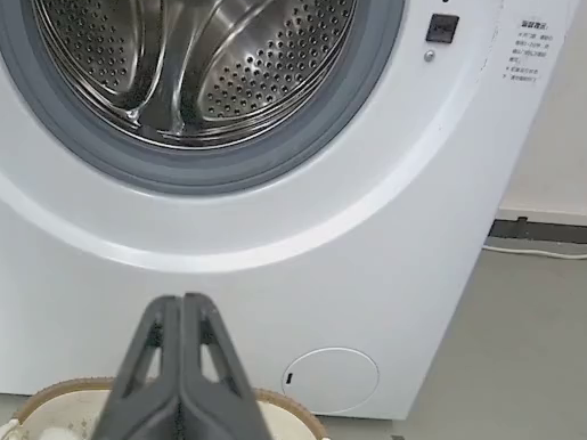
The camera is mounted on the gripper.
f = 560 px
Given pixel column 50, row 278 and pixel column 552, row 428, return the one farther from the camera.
pixel column 552, row 428
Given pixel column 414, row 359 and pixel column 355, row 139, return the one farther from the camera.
pixel column 414, row 359
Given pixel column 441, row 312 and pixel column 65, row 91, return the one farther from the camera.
pixel column 441, row 312
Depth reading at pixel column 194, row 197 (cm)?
55
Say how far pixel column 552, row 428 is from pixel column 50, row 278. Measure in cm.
69
